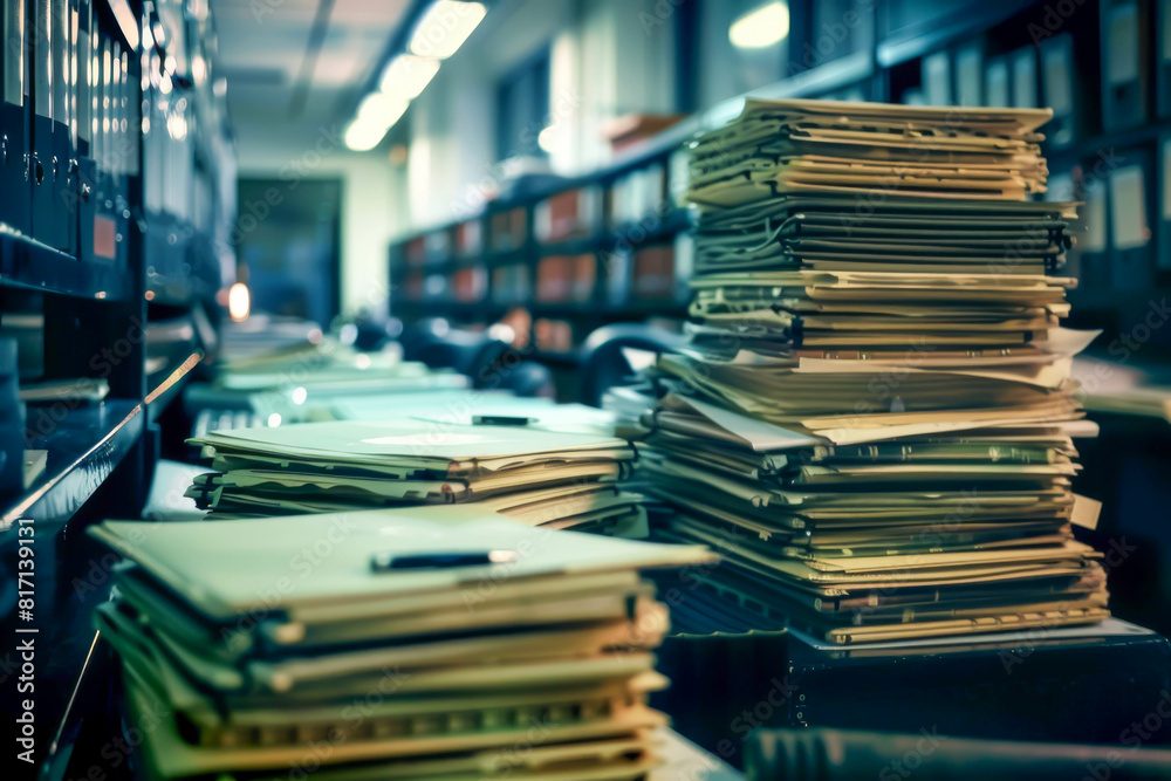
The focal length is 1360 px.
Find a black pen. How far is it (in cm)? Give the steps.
Position in the image: (440, 560)
Edges: (370, 563), (519, 556)
Apparent size = √((519 − 370)² + (563 − 556)²) = 149 px
Real size ≈ 10.6 cm
Depth = focal length × real size ÷ apparent size = 1360 × 10.6 ÷ 149 = 96.8 cm
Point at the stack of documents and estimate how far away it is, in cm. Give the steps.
Position in the image: (882, 372)
Edges: (840, 105), (919, 635)
Apparent size = √((919 − 840)² + (635 − 105)²) = 536 px
Real size ≈ 50.6 cm
Depth = focal length × real size ÷ apparent size = 1360 × 50.6 ÷ 536 = 128.4 cm
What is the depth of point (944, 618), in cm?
125.1
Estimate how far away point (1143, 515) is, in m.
1.84
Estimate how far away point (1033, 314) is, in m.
1.33
